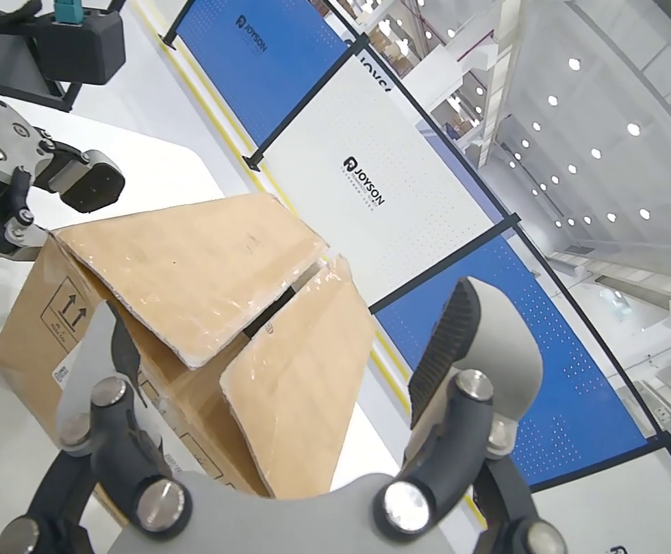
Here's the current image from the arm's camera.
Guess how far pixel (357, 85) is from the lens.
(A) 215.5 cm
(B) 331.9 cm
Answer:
(A) 215.5 cm
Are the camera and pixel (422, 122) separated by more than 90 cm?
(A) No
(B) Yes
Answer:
(B) Yes
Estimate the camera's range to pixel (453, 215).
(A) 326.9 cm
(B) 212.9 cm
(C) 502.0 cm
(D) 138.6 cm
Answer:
(B) 212.9 cm
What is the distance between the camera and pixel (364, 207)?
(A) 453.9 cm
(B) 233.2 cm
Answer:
(B) 233.2 cm
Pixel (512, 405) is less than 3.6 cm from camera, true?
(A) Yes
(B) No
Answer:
(B) No
